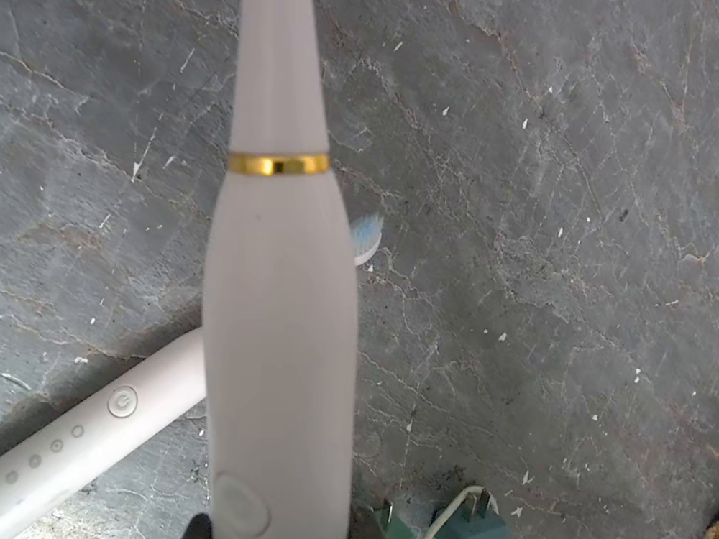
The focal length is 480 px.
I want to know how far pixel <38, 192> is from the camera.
0.146 metres.
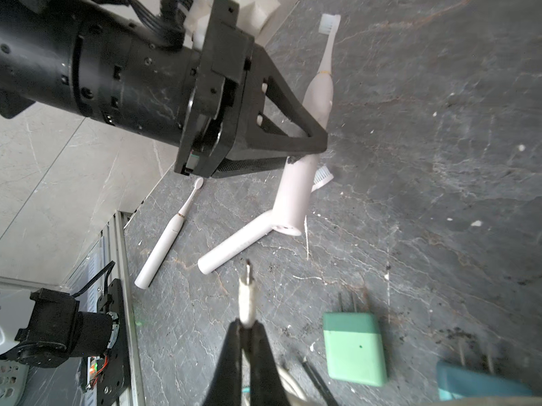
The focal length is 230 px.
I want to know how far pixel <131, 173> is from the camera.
0.563 metres.
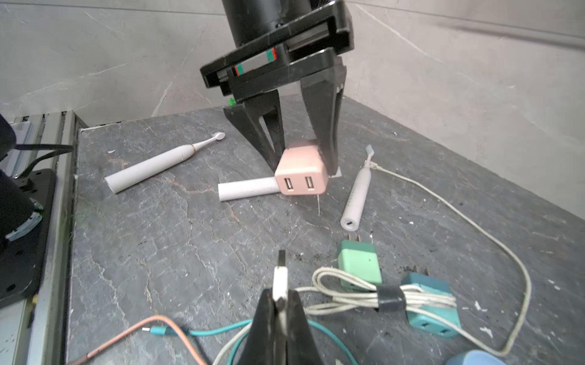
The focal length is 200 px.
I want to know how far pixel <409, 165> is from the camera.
0.422 metres.
